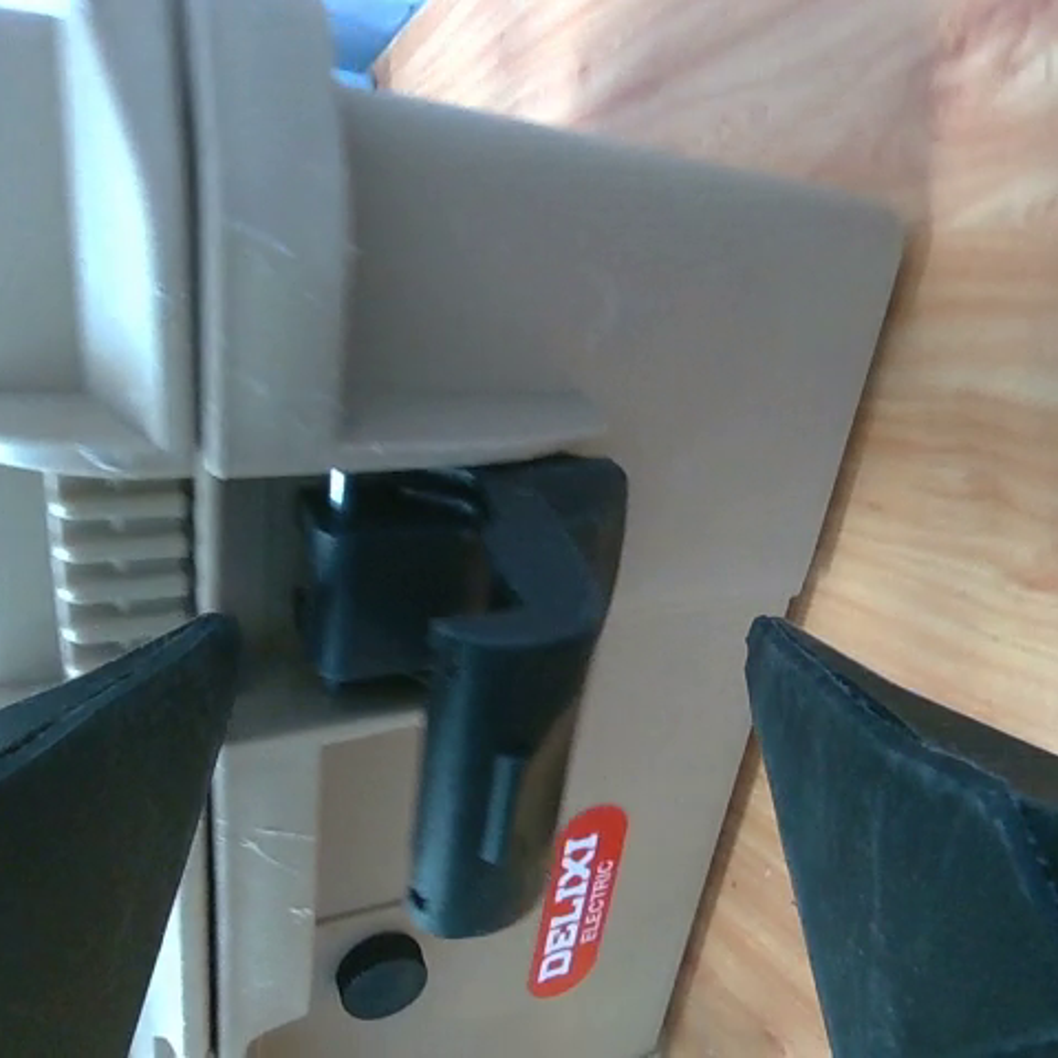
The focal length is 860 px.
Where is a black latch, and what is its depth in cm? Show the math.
Position in the image: (468, 583)
Endpoints: (462, 472), (470, 935)
Size in pixels = sqrt((470 - 462)**2 + (935 - 472)**2) = 463 px
Real size ~ 7.0 cm
Depth = focal length * real size / size in pixels = 860 * 7.0 / 463 = 13.0 cm
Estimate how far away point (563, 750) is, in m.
0.113
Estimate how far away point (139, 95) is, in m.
0.112
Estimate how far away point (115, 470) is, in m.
0.125
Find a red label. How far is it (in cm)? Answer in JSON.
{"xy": [589, 843], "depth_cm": 25.5}
